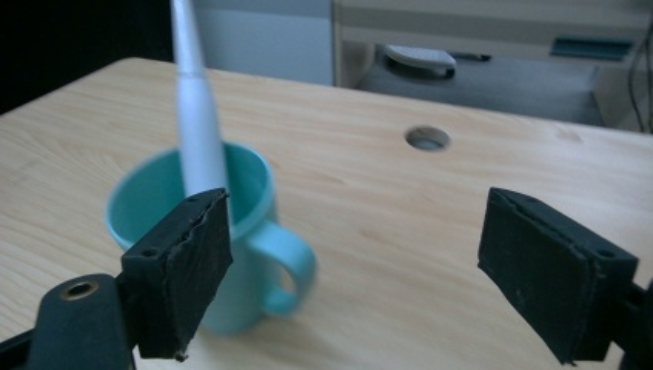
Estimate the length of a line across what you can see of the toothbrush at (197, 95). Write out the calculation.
True size ~ 1.9 cm
Opposite edges: (177, 98), (212, 93)
Size in pixels = sqrt((212 - 177)**2 + (98 - 93)**2) = 35 px
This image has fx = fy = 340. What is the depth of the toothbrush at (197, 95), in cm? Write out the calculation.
Distance = focal length * true size / size in pixels = 340 * 1.9 / 35 = 18.5 cm
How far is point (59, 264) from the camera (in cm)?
26.9
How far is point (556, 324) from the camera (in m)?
0.069
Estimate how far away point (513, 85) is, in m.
1.699
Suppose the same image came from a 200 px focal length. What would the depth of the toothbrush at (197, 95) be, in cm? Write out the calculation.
Distance = focal length * true size / size in pixels = 200 * 1.9 / 35 = 10.9 cm
